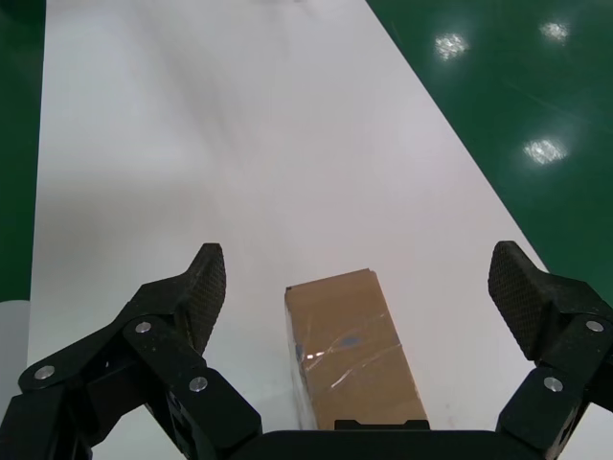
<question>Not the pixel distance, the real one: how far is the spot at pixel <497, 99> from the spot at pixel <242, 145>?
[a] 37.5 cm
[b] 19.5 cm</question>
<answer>[a] 37.5 cm</answer>
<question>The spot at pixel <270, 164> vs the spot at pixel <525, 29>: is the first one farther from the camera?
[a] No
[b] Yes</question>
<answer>[a] No</answer>
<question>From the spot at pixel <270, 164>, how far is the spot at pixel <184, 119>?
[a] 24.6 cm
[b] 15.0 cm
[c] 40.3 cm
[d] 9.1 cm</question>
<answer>[b] 15.0 cm</answer>
